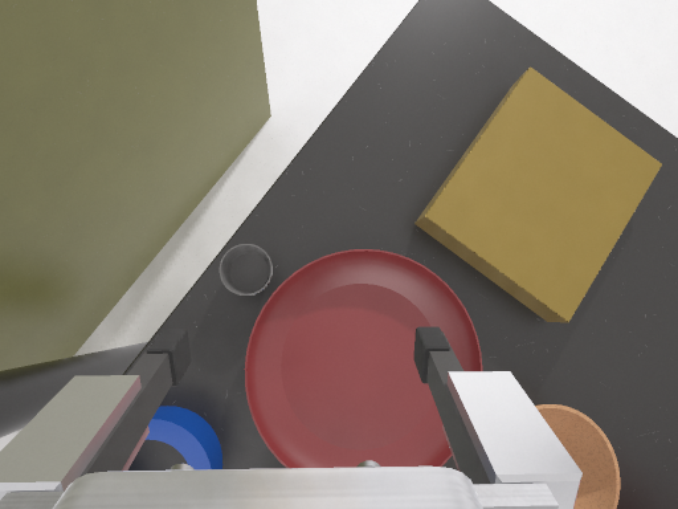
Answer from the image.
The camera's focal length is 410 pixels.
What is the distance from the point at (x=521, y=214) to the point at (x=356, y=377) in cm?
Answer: 23.5
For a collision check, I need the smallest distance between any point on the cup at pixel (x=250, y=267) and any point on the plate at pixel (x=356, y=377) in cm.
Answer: 0.9
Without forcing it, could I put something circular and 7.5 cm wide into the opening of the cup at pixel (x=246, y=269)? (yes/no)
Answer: no
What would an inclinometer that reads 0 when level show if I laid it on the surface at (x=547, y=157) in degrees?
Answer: 0
